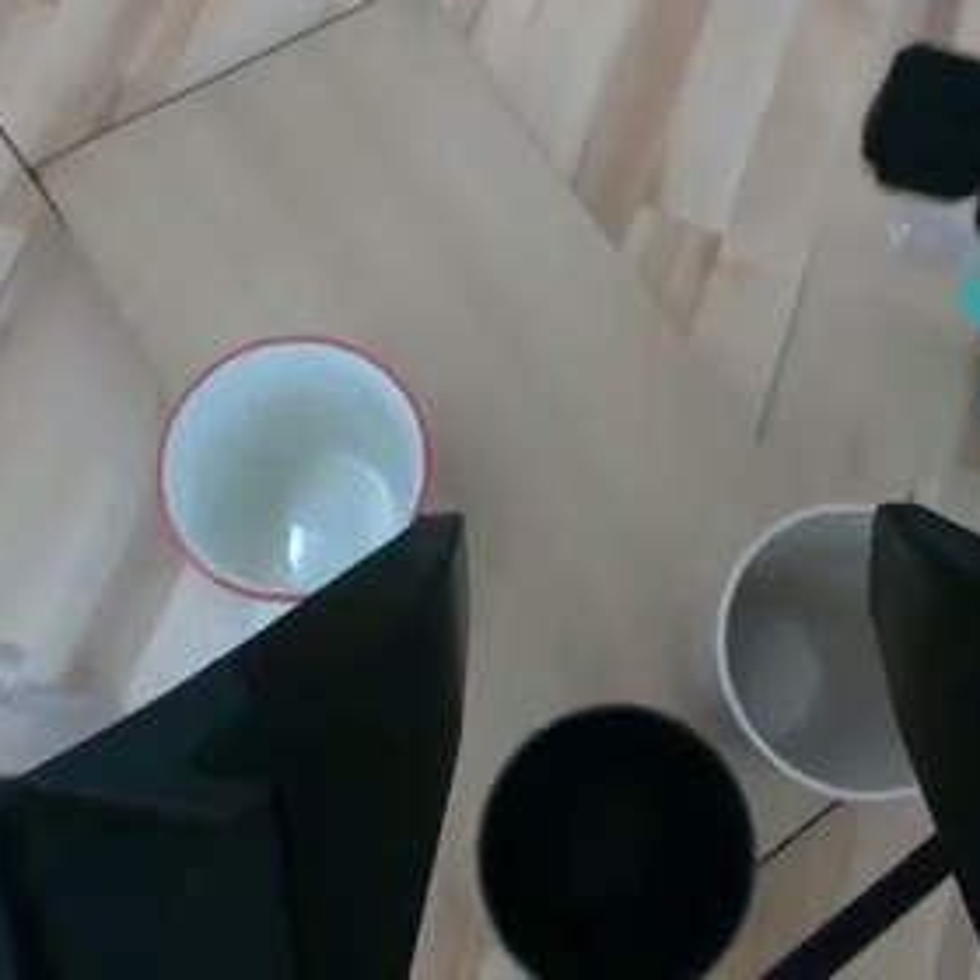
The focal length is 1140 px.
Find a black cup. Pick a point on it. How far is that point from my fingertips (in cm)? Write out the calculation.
Where the fingertips would meet: at (665, 560), depth ≈ 11.0 cm
Black cup: at (614, 824), depth ≈ 33.4 cm
Ahead = object depth - fingertip depth = 33.4 - 11.0 = 22.4 cm
Right of the fingertips ≈ 0.6 cm
Down from the fingertips ≈ 11.8 cm
Straight-line distance = √(ahead² + right² + down²) = √(22.4² + 0.6² + 11.8²) = 25.3 cm
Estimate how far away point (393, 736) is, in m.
0.077
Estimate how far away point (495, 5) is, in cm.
59.5
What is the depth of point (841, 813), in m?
0.473
